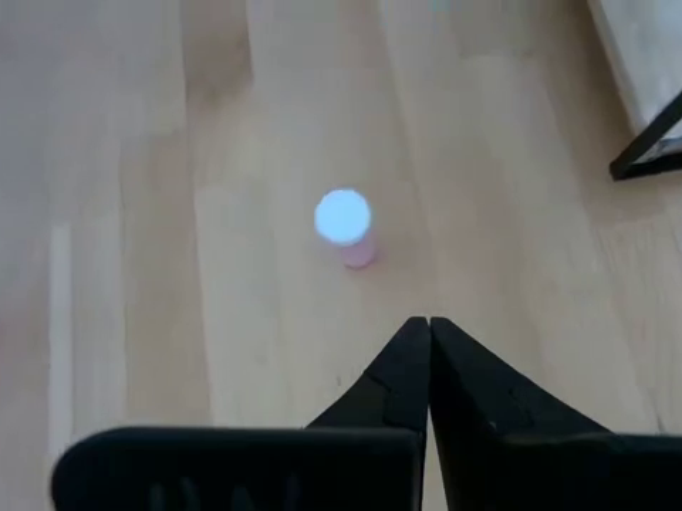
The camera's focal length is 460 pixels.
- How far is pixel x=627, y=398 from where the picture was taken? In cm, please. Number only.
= 23.1
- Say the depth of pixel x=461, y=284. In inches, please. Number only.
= 10.3
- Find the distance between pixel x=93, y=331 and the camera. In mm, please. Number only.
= 288
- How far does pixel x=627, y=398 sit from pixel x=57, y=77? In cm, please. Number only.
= 42.1
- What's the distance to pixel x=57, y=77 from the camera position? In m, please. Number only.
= 0.343
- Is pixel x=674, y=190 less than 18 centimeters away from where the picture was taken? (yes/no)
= No
